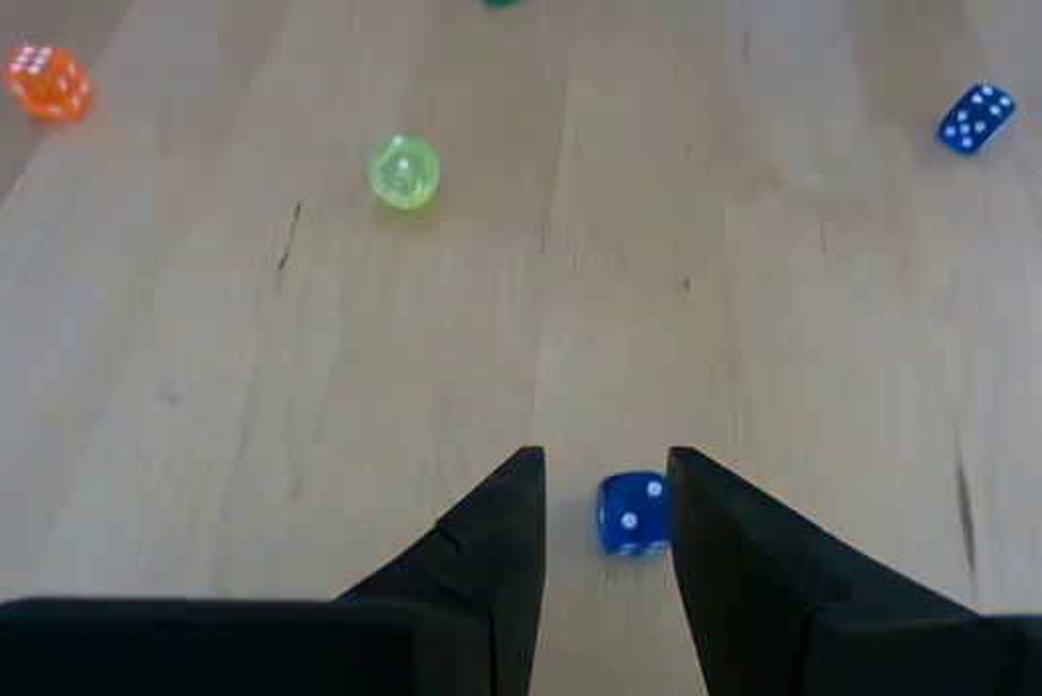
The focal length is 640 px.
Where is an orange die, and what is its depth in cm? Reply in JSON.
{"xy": [44, 78], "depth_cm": 17.2}
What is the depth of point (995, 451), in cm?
15.2
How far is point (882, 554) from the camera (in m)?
0.138
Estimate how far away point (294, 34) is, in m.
0.205
